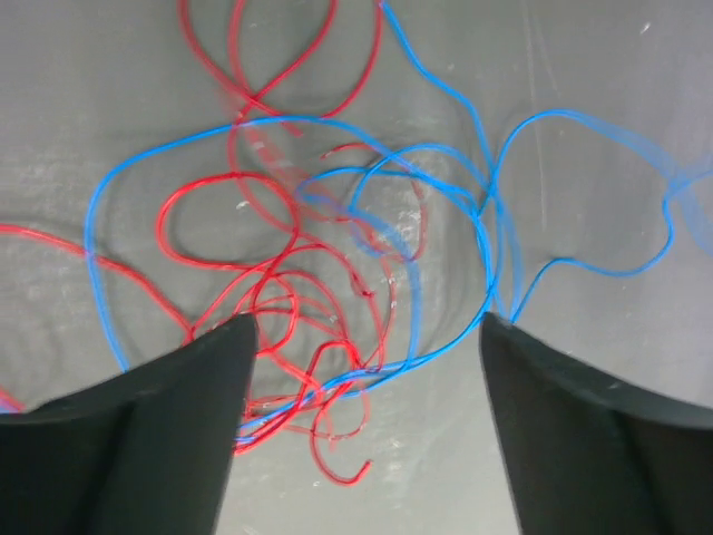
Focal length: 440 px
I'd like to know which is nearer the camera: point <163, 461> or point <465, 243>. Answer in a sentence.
Point <163, 461> is closer.
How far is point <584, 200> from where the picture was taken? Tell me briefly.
0.262 metres from the camera.
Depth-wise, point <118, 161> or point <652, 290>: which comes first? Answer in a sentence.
Point <118, 161> is closer to the camera.
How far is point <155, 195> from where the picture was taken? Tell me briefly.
Maybe 0.198 metres.
